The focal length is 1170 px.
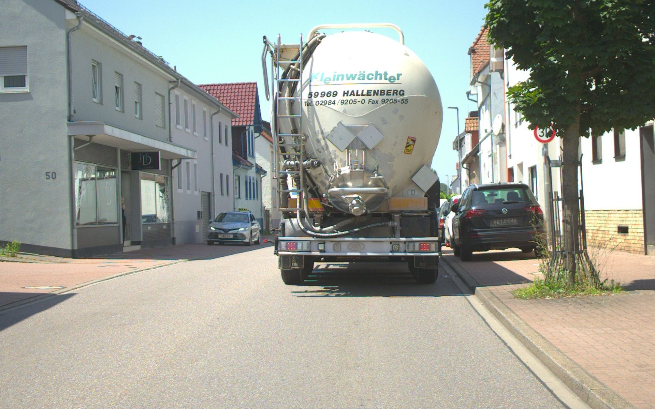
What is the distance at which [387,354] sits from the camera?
10.6 m

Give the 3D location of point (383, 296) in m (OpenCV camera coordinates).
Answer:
(0.82, 1.35, 16.54)

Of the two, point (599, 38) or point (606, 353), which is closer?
point (606, 353)

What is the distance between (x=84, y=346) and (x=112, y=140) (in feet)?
77.6

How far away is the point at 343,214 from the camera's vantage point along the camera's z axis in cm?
1668

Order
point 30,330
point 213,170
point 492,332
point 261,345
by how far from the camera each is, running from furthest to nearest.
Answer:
1. point 213,170
2. point 30,330
3. point 492,332
4. point 261,345

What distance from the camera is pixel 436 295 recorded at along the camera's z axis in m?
16.3

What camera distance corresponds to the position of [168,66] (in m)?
43.0

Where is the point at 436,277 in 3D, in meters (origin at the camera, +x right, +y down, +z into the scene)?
(1.73, 1.20, 18.25)

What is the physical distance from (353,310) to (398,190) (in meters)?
2.31

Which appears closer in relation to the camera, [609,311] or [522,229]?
[609,311]

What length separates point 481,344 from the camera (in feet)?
36.6

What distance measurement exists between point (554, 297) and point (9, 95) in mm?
21439

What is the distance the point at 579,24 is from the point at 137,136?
2223cm

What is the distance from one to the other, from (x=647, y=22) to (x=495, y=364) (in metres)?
6.23

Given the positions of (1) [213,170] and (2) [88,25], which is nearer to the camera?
(2) [88,25]

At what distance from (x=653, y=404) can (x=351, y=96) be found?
9094 millimetres

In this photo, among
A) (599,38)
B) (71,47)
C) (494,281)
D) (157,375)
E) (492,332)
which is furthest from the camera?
(71,47)

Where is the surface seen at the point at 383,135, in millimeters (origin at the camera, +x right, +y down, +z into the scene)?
(795, -882, 15974)

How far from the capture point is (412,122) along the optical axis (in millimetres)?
16145

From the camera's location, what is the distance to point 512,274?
20075 millimetres

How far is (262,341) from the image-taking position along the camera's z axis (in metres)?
11.6

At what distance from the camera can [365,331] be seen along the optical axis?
40.5 ft
